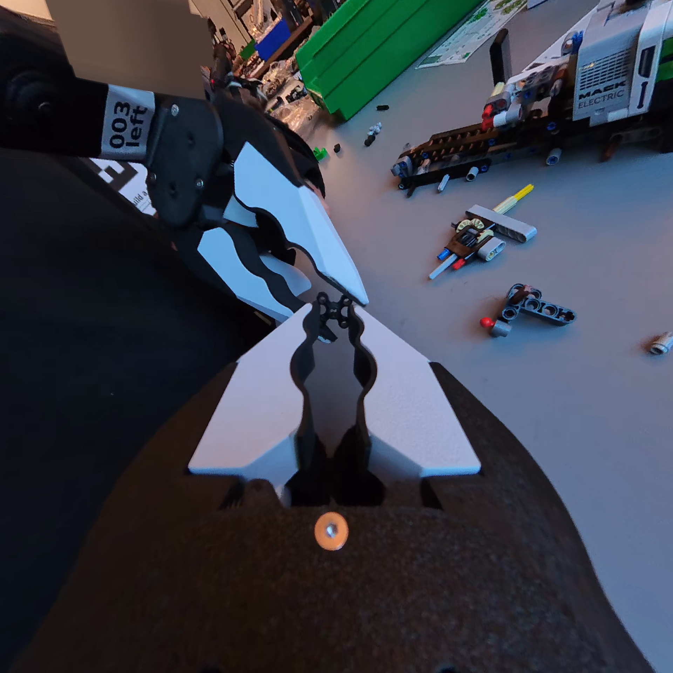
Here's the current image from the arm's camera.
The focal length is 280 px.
Checking the spot at (646, 120) against the spot at (468, 401), the farther from the camera turns out to be the spot at (646, 120).
The straight-line distance between the spot at (258, 72) and the spot at (646, 120) is 116.4 in.
Relative to the spot at (233, 368), the spot at (303, 483) is further back by 3.6 in.
In camera coordinates, the spot at (260, 223) has a depth of 7.3 in.
